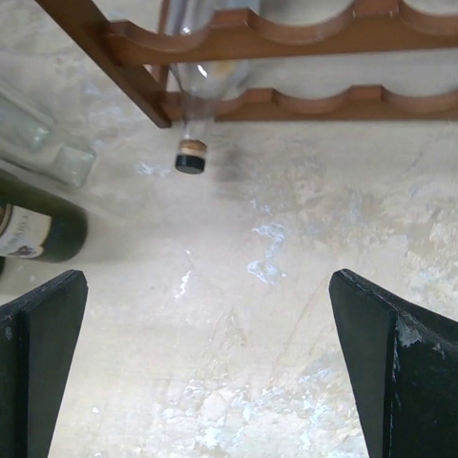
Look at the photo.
Prompt: If grasping right here misses the scalloped rail located at 380,26, should the retry be further to the left or right in the camera view?
Options: right | left
Response: right

Prompt: Seen from the camera, would moving rightward make the gripper's sideways miss of the scalloped rail located at 380,26 worse?
Options: yes | no
Response: no

